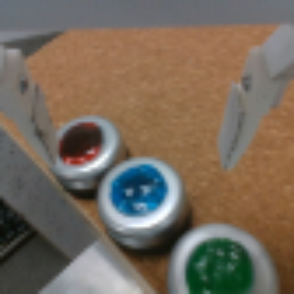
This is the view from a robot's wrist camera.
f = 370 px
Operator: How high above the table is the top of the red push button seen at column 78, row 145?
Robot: It reaches 4.3 cm.
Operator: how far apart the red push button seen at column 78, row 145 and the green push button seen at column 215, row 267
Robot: Roughly 15.5 cm in a straight line.
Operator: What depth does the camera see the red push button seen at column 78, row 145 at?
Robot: Roughly 31.5 cm from the viewpoint.
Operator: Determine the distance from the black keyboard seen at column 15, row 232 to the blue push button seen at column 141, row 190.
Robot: Estimated: 169.8 cm.
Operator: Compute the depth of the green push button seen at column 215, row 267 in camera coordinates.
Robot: 22.3 cm from the camera.
